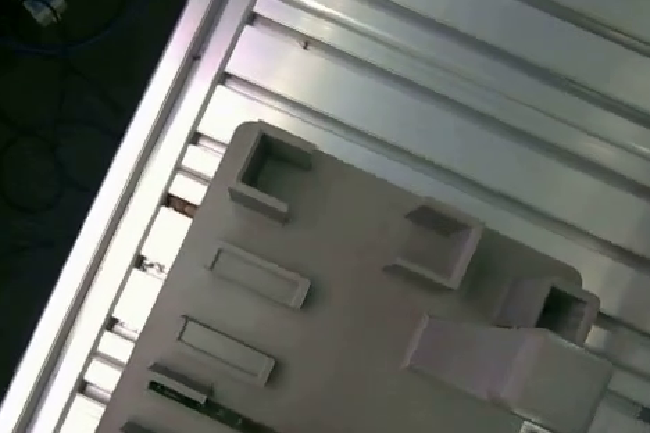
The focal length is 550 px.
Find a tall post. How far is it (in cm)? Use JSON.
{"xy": [518, 365], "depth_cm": 17.5}
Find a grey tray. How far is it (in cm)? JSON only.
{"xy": [365, 346], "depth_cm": 31.0}
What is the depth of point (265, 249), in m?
0.31
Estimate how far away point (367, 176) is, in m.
0.31
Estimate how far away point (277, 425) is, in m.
0.31
